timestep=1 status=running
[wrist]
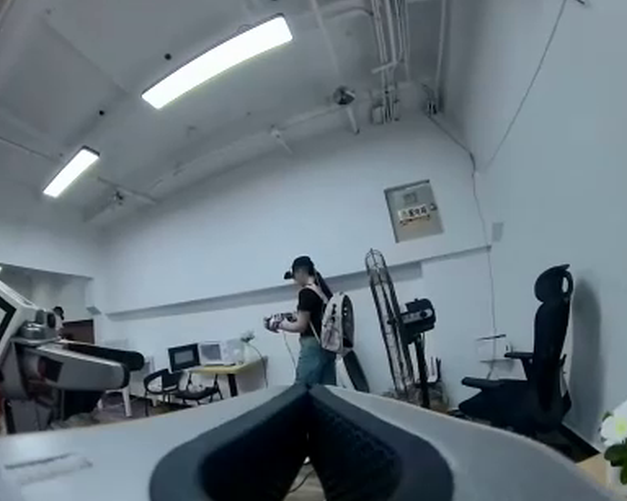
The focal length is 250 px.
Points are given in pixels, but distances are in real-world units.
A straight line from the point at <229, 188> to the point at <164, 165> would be 0.94 m long.
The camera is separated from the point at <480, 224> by 1.94 m.
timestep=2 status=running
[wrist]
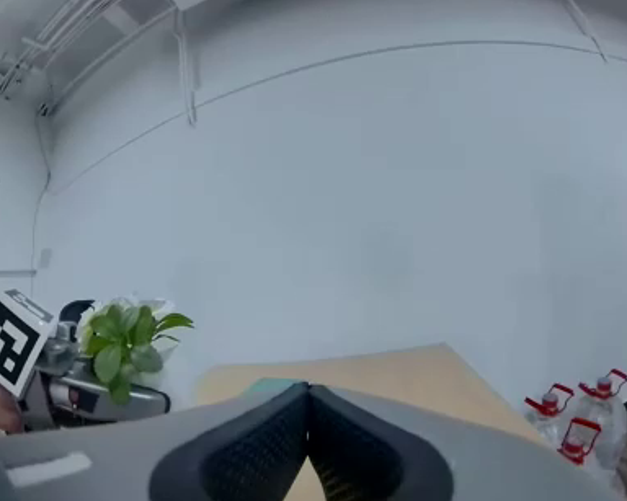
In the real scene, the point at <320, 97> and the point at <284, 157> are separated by 0.34 m, point to point.
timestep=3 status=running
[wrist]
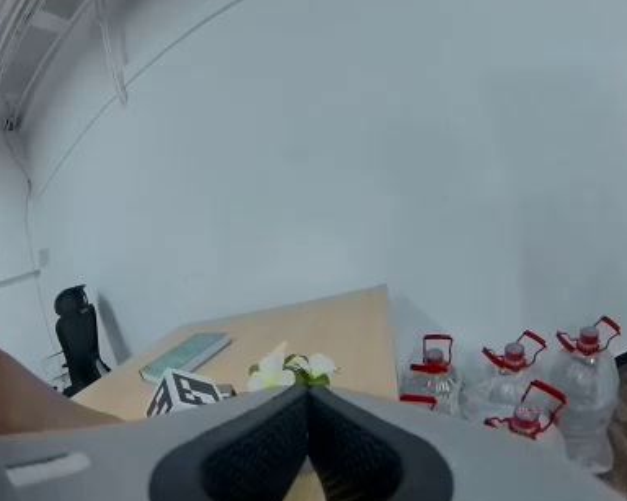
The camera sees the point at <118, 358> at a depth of 1.45 m.
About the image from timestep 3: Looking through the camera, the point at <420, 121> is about 0.75 m away.
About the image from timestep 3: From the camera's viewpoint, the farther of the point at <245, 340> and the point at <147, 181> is the point at <147, 181>.
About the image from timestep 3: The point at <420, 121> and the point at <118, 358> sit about 2.30 m from each other.
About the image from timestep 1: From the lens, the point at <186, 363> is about 2.11 m away.
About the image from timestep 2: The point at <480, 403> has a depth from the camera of 0.43 m.
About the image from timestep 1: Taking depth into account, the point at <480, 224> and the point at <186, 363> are 3.01 m apart.
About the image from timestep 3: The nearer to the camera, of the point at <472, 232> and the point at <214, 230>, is the point at <472, 232>.
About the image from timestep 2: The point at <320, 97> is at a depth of 1.06 m.
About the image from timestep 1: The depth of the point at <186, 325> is 2.76 m.
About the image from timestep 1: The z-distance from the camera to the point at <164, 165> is 2.78 m.
